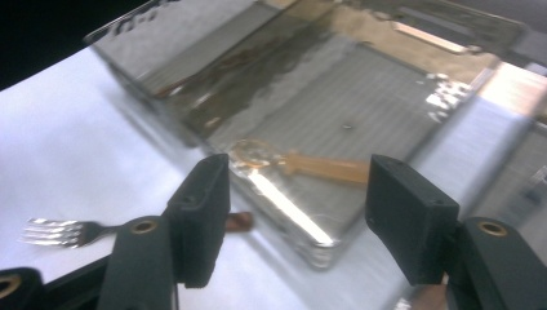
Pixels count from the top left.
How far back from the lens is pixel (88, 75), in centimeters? 38.9
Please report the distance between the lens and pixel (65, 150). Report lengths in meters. 0.318
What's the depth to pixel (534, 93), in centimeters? 28.8
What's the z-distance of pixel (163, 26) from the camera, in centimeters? 35.6
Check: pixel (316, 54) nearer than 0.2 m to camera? No
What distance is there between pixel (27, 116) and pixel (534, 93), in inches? 23.2
